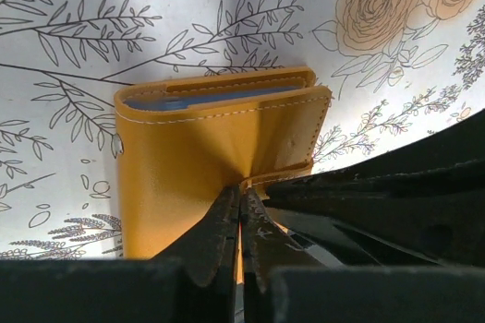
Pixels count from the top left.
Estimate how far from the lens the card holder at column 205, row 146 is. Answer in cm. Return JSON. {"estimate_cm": 13}
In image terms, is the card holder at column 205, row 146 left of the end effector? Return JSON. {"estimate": true}
